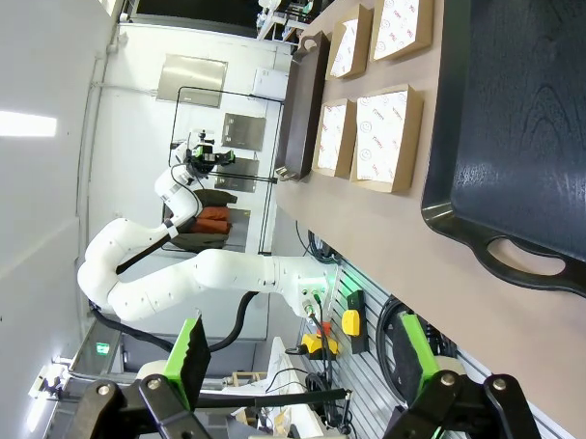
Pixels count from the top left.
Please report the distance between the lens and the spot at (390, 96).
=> 47.4 centimeters
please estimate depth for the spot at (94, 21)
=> 293.6 centimeters
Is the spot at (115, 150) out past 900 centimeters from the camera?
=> Nope
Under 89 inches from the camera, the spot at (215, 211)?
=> Nope
